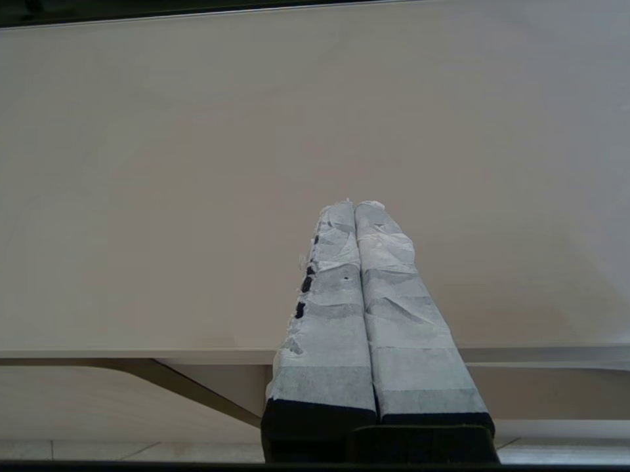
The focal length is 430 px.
(1) Checking: how far is pixel (105,185) from my camera right now, in cm?
Solution: 27.8 cm.
(2) Estimate the extra distance from the camera to pixel (463,40) compared with pixel (218,248). (Unit: cm)
Solution: 6.9 cm.
(3) How much distance separates the camera from pixel (121,123), in cm?
Solution: 30.5 cm.
(4) how far is it pixel (499,81) to pixel (121,123)
(Unit: cm)
Solution: 26.8 cm.
